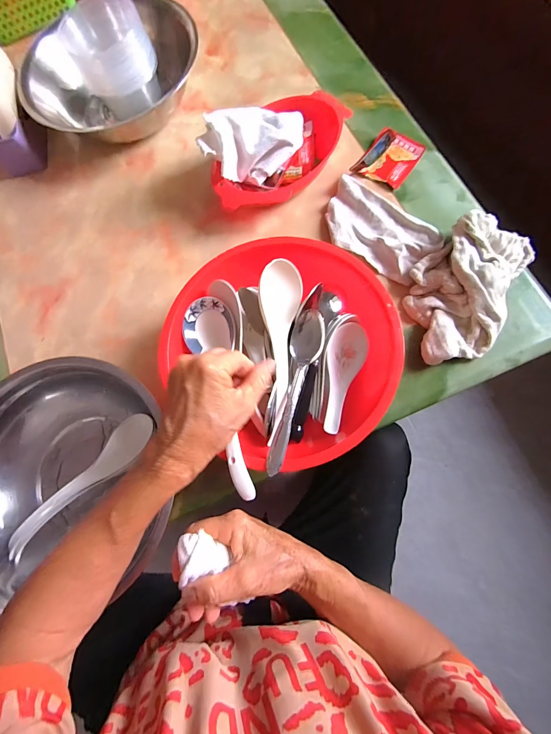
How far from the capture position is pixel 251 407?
0.875ft

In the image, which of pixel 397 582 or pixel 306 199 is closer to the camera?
pixel 306 199

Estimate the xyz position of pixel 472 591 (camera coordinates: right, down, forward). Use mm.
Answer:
(450, 515, 733)

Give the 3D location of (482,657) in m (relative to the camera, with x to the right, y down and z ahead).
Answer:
(0.462, 0.648, 0.713)

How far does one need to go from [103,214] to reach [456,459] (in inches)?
35.65

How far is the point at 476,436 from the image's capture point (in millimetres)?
810

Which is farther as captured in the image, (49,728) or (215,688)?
(215,688)

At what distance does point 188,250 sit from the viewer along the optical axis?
473 millimetres

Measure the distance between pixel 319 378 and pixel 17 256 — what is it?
50.2 centimetres

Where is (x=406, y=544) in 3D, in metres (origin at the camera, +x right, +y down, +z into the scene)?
(0.310, 0.421, 0.758)

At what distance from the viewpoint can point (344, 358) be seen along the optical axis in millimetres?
378

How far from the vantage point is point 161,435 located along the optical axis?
0.248m

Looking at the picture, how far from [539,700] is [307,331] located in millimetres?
1040

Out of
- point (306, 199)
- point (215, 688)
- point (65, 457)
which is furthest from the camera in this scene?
point (306, 199)

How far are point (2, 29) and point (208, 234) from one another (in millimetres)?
603

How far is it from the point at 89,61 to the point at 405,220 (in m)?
0.518

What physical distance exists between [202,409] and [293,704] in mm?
219

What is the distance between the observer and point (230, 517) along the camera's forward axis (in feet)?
0.943

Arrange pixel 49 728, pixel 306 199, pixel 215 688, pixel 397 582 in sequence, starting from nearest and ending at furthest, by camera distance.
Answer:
pixel 49 728, pixel 215 688, pixel 306 199, pixel 397 582

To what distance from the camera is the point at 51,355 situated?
0.446 metres

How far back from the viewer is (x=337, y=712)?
0.727 feet

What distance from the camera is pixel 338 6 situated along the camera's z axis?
948 mm

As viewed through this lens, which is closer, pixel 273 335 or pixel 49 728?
pixel 49 728
